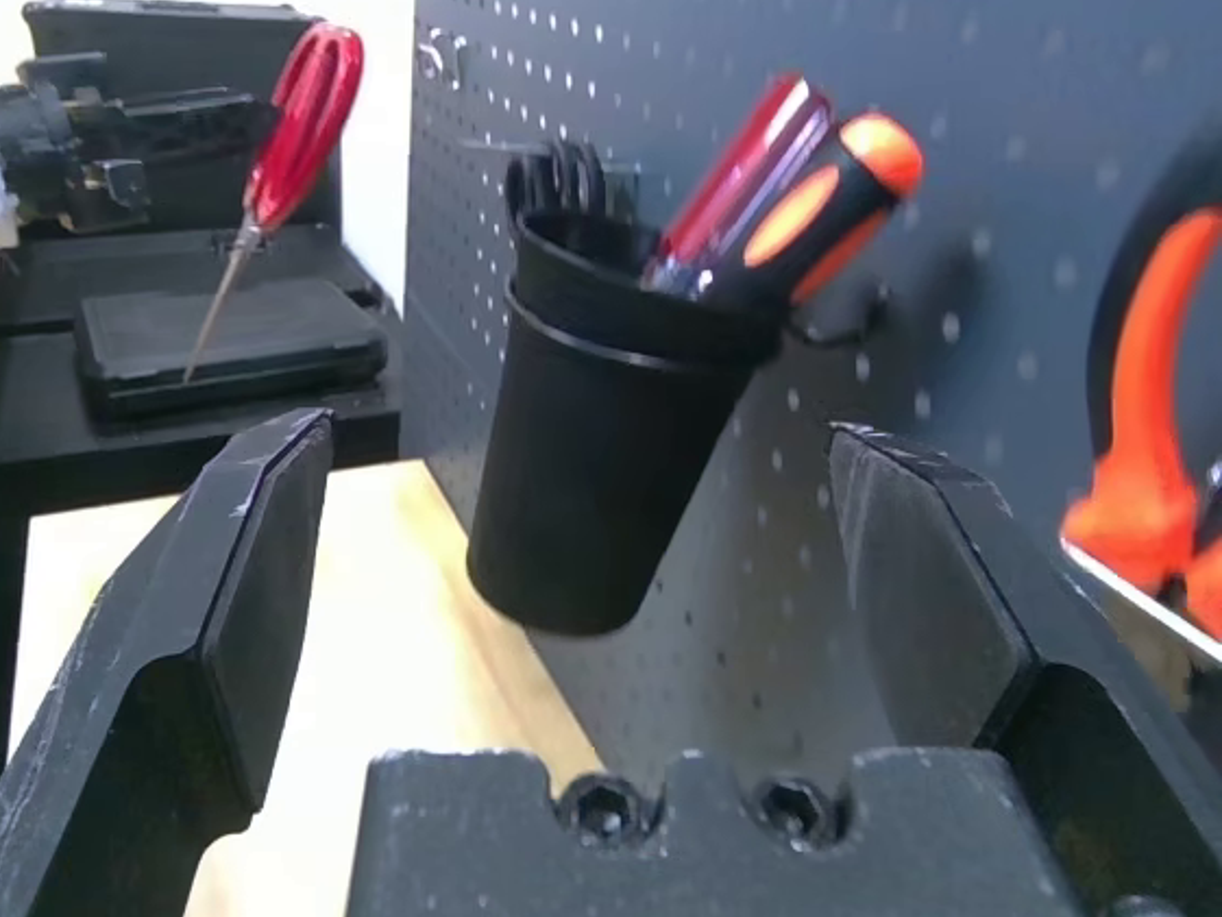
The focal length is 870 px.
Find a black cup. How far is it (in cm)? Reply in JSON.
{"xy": [604, 432], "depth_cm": 23.7}
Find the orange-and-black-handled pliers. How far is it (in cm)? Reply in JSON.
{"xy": [1142, 523], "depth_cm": 16.6}
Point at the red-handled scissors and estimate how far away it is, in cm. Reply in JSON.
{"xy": [319, 83], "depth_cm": 35.1}
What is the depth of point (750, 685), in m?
0.340
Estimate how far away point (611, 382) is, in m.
0.229
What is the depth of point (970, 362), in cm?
23.4
